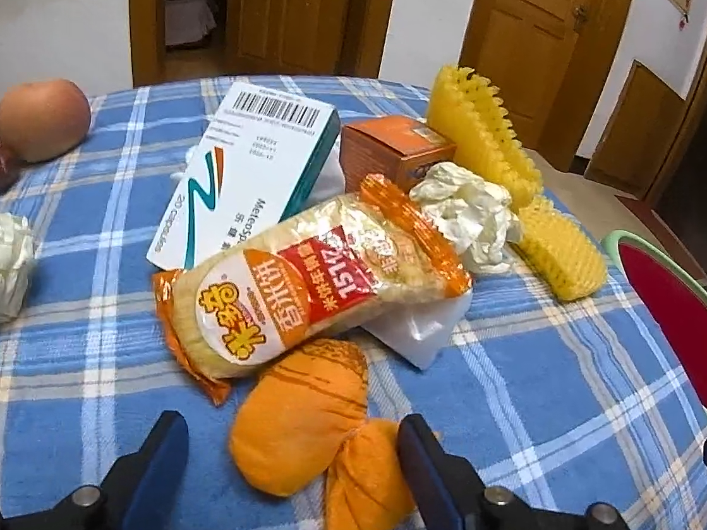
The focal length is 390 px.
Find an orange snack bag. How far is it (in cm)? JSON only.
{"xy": [333, 266], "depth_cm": 11.9}
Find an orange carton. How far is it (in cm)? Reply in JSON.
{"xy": [400, 149], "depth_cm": 16.3}
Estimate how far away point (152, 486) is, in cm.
8.3
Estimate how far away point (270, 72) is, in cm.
176.5
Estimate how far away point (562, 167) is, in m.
1.78
